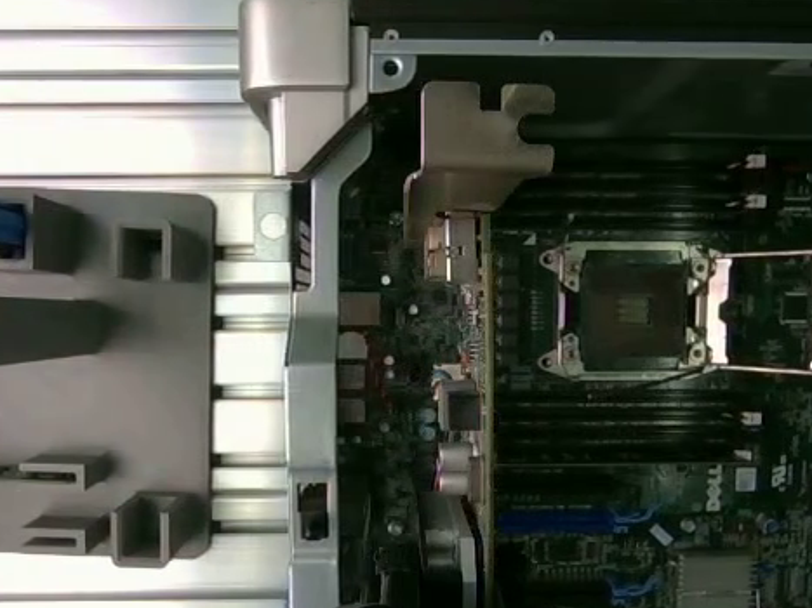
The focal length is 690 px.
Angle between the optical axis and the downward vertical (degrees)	1
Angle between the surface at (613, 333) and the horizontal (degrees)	1
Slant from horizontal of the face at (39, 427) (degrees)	2
